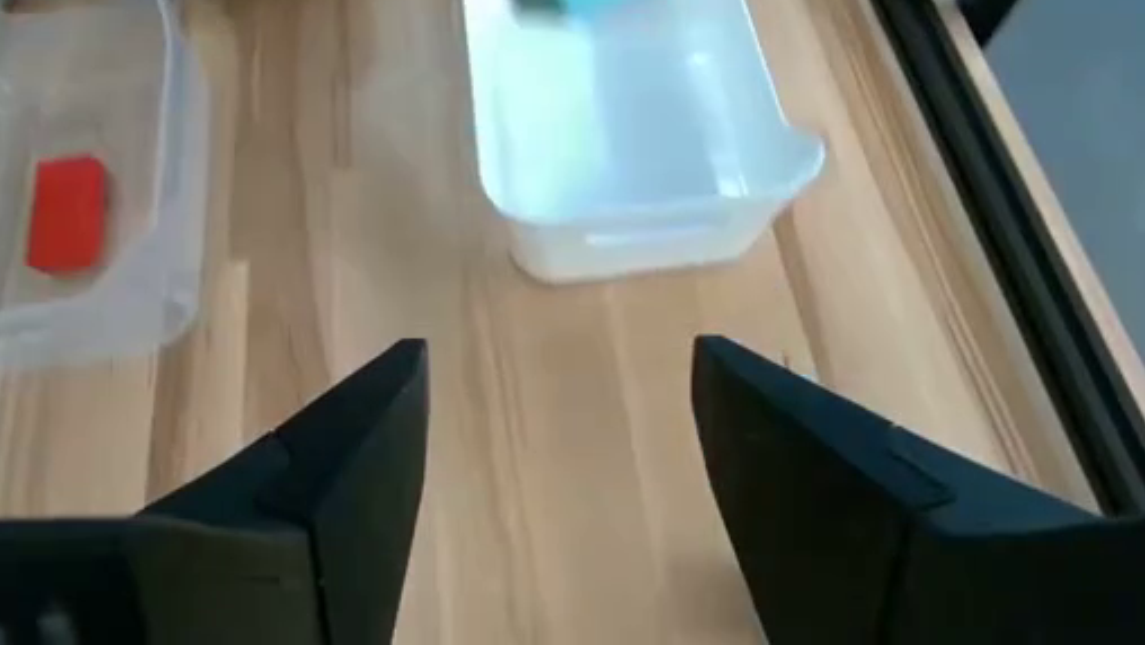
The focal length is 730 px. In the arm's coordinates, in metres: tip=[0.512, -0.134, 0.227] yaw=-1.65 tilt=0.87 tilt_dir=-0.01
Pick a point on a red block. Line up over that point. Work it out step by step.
Red block: at (68, 197)
Where the gripper would land: (568, 546)
Error right in the picture: about -0.258 m
Error up in the picture: about 0.169 m
Picture right, in the arm's axes = (cos(yaw), sin(yaw)) = (cos(-1.65), sin(-1.65)) = (-0.079, -0.997)
Picture up, in the arm's axes = (-sin(yaw), cos(yaw)) = (0.997, -0.079)
Move = error right * picture right + error up * picture up = -0.258 * (-0.079, -0.997) + 0.169 * (0.997, -0.079) = (0.189, 0.244) m
Goal = tip + move = (0.512, -0.134) + (0.189, 0.244) = (0.701, 0.110) m
Length of the move = sqrt(0.189^2 + 0.244^2) = 0.309 m
Lined up before the move (within 0.02 m)? 0.309 >= 0.02, so no
